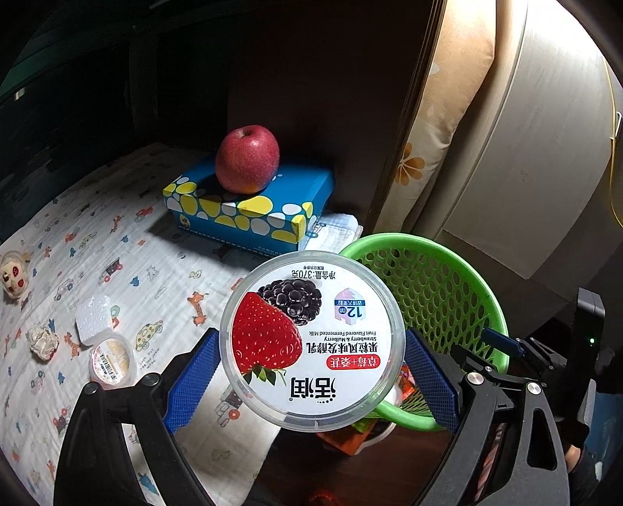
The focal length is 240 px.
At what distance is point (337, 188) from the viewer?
1.276ft

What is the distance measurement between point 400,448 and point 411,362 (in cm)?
84.3

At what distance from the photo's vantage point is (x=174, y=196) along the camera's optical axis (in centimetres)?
29.6

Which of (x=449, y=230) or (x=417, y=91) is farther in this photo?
(x=449, y=230)

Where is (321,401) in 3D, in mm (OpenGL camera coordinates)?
(5, -59, -92)

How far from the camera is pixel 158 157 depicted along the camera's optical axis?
1.758 ft

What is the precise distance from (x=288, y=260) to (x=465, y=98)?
625 millimetres

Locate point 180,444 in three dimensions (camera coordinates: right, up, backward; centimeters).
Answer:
(-13.2, -18.2, -16.5)

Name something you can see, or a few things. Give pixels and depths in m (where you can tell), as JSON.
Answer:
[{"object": "round yogurt tub", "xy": [315, 307], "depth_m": 0.111}, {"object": "green mesh basket", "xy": [432, 280]}, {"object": "red apple", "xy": [247, 157], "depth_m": 0.248}, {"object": "blue tissue box", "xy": [249, 206], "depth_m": 0.279}, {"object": "crumpled paper ball", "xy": [42, 341]}, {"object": "patterned cloth", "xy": [129, 253], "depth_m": 0.314}]

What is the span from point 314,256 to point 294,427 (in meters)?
0.084

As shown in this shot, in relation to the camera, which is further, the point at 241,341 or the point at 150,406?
the point at 241,341

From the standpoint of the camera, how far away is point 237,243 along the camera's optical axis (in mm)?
336

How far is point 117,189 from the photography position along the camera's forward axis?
42.7 centimetres

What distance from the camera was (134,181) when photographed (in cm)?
45.1

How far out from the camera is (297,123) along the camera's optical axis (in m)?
0.334

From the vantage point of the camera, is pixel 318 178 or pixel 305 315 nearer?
pixel 305 315

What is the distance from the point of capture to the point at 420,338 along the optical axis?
9.8cm

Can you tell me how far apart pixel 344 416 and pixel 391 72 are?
36.5 centimetres
